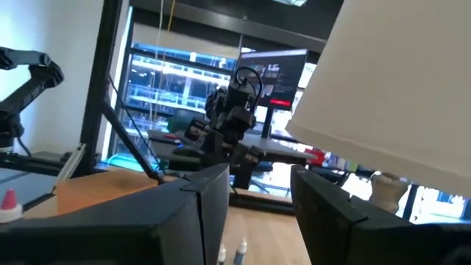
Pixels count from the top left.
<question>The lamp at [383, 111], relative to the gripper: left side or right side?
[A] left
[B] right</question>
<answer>B</answer>
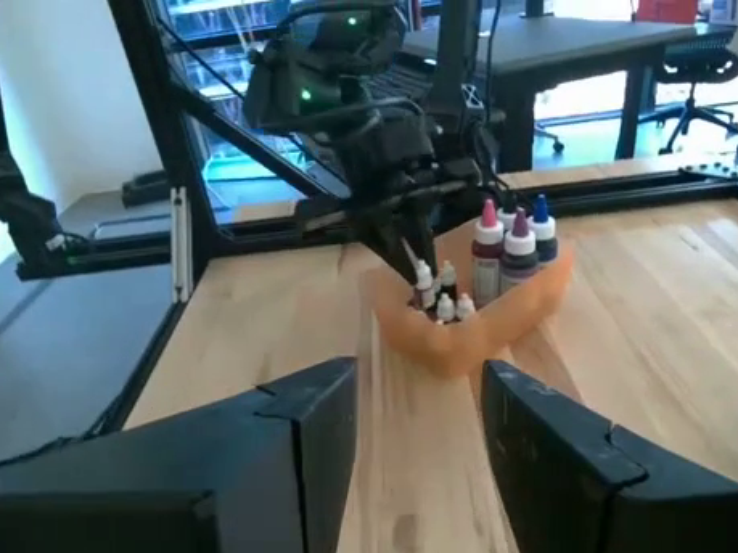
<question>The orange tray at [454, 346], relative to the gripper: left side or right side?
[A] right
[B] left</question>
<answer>A</answer>
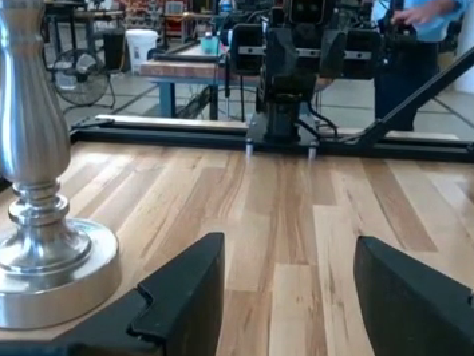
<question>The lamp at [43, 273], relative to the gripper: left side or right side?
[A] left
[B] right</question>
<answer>A</answer>
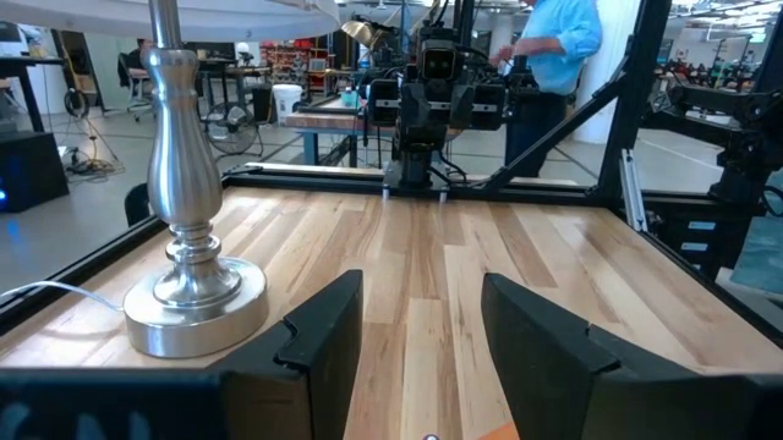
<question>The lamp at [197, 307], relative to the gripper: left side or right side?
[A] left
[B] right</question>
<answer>A</answer>
